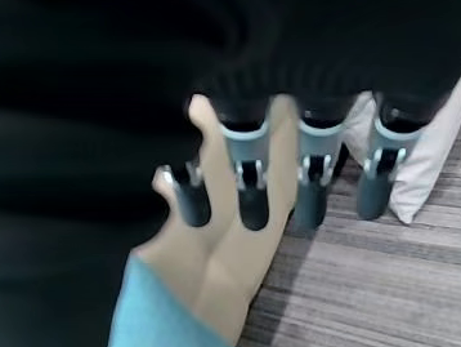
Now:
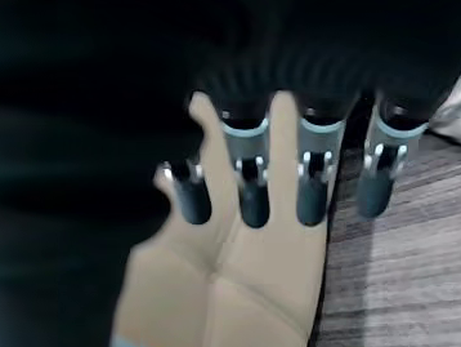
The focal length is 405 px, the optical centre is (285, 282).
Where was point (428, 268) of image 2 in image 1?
[337, 278]
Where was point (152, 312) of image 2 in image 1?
[176, 273]
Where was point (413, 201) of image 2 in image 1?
[346, 229]
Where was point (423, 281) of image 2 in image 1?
[331, 285]
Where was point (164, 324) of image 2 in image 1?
[180, 281]
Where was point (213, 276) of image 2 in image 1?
[208, 256]
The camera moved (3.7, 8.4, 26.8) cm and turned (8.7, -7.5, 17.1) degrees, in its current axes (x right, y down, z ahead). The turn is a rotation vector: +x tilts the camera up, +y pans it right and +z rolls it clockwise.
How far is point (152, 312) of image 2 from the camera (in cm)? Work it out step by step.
In image 1: (176, 273)
Lens distortion: small
Without the rotation = (176, 273) rotated by (-8.7, 7.5, -17.1) degrees = (241, 358)
Parallax in x = 241 - 152 = 89 px
Pixels from centre = 241 - 285 = -44 px
Depth = (focal length * move right - pixels from centre * move ahead) / parallax = (405 * 3.7 - (-44) * 26.8) / 89 = (1498.5 - (-1179.2)) / 89 = 2677.7 / 89 = 30.1 cm
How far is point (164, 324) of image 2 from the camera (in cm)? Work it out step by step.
In image 1: (180, 281)
Lens distortion: small
Without the rotation = (180, 281) rotated by (-8.7, 7.5, -17.1) degrees = (246, 364)
Parallax in x = 246 - 164 = 82 px
Pixels from centre = 246 - 285 = -39 px
Depth = (focal length * move right - pixels from centre * move ahead) / parallax = (405 * 3.7 - (-39) * 26.8) / 82 = (1498.5 - (-1045.2)) / 82 = 2543.7 / 82 = 31.0 cm
